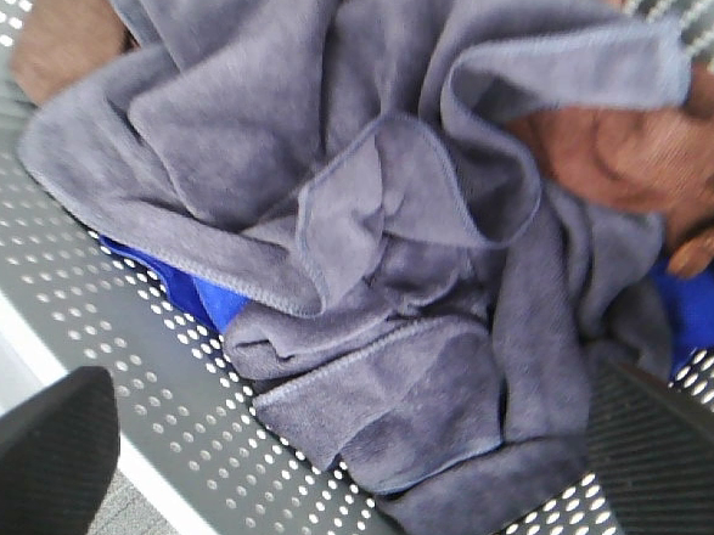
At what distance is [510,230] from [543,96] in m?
0.058

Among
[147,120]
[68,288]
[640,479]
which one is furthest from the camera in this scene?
[147,120]

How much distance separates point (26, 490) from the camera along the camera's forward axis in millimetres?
90

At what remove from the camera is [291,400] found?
0.283 meters

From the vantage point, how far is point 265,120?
285mm

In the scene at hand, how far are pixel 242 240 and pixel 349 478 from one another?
0.415 feet

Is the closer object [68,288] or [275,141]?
[68,288]

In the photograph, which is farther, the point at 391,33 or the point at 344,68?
the point at 344,68

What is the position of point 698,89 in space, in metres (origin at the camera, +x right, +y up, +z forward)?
(0.129, 0.067, 0.228)

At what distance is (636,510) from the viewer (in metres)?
0.107

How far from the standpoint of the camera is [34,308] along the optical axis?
0.237m

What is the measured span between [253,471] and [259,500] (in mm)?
15

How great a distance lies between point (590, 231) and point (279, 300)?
0.478ft

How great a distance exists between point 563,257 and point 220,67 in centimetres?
17.3

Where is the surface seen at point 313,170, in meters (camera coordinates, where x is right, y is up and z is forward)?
(-0.023, 0.051, 0.313)

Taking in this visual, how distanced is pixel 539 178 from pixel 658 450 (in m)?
0.180

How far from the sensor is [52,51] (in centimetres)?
29.5

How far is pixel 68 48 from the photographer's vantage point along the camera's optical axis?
0.294 metres

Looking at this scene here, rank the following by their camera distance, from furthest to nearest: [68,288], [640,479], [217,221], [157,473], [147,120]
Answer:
1. [217,221]
2. [147,120]
3. [68,288]
4. [157,473]
5. [640,479]

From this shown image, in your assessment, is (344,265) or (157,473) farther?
(344,265)

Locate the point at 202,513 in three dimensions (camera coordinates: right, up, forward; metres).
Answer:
(-0.056, -0.089, 0.221)

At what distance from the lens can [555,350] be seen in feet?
0.837

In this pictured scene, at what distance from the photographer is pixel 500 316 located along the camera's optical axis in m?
0.273
